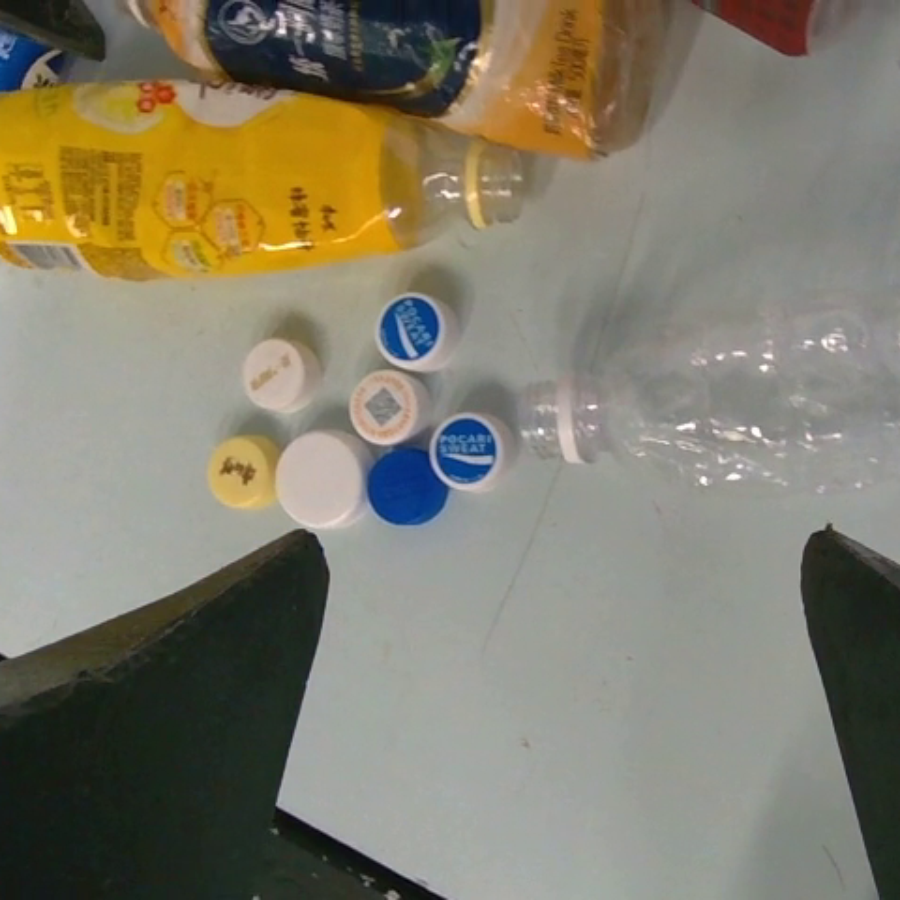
how far between the dark-blue label near column 366, row 51 and the white cap near column 321, row 469
Answer in centimeters. About 15.4 cm
Determine the physical width of the blue bottle cap near column 409, row 492. Answer in centimeters. About 2.8 cm
